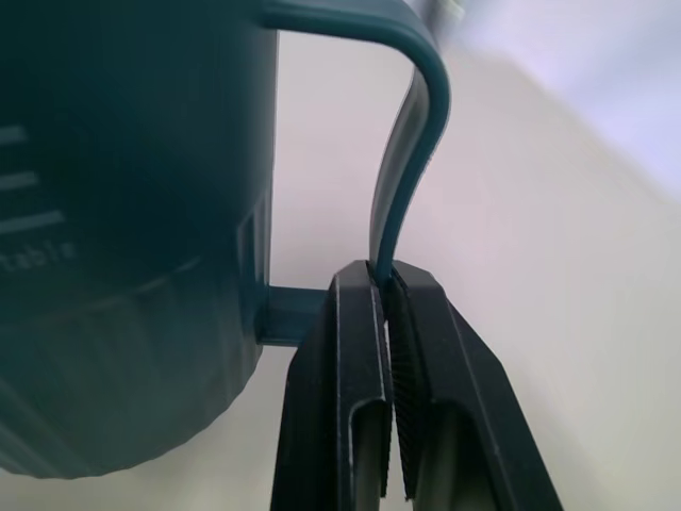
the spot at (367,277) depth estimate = 8.2 cm
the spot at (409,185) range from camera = 7.2 cm
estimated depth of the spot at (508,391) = 6.1 cm
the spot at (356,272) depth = 8.3 cm
